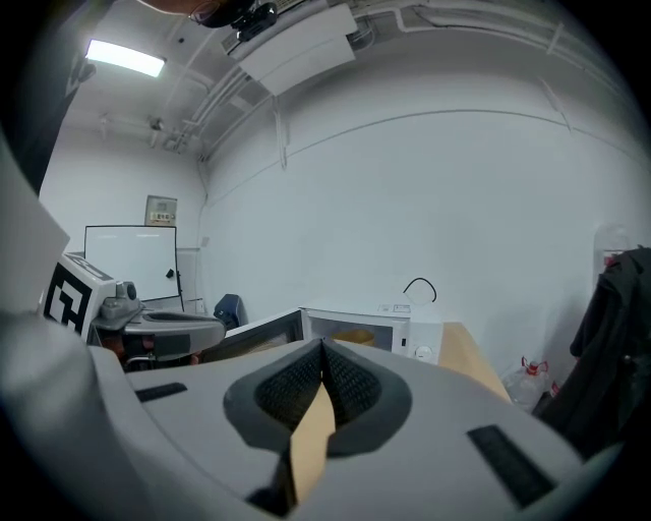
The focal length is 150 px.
Say the depth of the spot at x=371, y=276.
(1) 0.91 meters
(2) 1.68 meters
(3) 3.11 meters
(4) 0.49 meters
Answer:
(1) 0.91 meters
Say the depth of the spot at x=291, y=186.
(1) 1.15 meters
(2) 1.81 meters
(3) 0.72 meters
Answer:
(1) 1.15 meters
Say the depth of the spot at x=247, y=346.
(1) 0.61 meters
(2) 0.33 meters
Answer:
(2) 0.33 meters
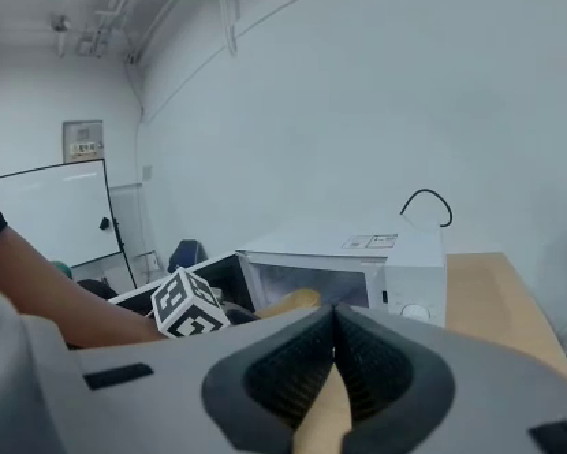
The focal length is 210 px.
Say the depth of the spot at x=216, y=99.
(1) 0.71 meters
(2) 1.17 meters
Answer:
(2) 1.17 meters
Say the depth of the spot at x=406, y=285.
(1) 0.40 meters
(2) 0.24 meters
Answer:
(2) 0.24 meters
Say the depth of the spot at x=375, y=73.
(1) 0.61 meters
(2) 1.20 meters
(3) 2.37 meters
(4) 0.31 meters
Answer:
(1) 0.61 meters
